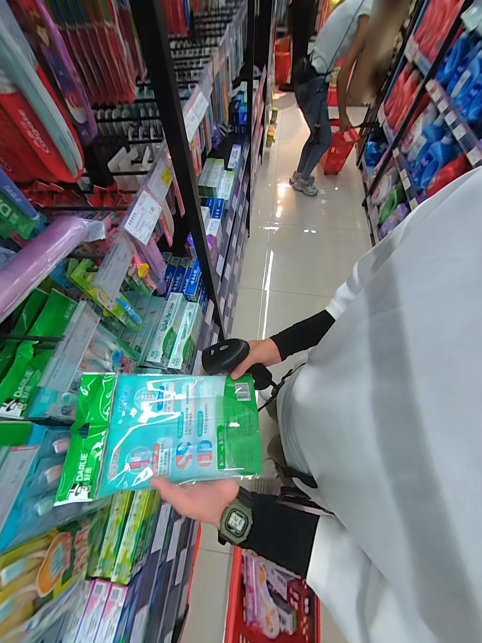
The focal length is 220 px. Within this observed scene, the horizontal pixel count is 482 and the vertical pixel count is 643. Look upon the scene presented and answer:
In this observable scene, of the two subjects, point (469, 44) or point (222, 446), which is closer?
point (222, 446)

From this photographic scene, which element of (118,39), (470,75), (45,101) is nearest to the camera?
(45,101)

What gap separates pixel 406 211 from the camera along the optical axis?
1.655 metres

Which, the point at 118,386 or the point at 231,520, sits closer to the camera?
the point at 231,520

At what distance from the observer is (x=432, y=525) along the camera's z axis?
178 millimetres

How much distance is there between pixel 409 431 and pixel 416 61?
2764 mm

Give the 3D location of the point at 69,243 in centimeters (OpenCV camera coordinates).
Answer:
(-23.8, -10.8, 30.8)

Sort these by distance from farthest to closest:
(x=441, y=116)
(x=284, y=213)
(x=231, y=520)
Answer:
1. (x=284, y=213)
2. (x=441, y=116)
3. (x=231, y=520)

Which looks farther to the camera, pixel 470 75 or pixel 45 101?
pixel 470 75

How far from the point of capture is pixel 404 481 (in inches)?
7.86

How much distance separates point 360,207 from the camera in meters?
2.289

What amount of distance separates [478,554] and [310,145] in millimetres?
2587

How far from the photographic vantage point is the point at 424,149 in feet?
4.797

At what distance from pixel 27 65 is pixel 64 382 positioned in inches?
12.95

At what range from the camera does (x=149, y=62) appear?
1.029 ft

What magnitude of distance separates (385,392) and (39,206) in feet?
2.171

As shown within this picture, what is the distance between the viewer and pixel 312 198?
2.439m

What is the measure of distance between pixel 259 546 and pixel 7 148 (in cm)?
59.8

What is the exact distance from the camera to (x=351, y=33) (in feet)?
4.873

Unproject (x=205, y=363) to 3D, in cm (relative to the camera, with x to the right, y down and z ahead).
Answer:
(-6.6, 7.9, 41.5)

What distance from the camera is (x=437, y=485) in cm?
17.1

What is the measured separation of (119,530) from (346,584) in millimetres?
460

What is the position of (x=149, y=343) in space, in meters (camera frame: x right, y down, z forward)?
(-0.278, 0.067, 0.676)
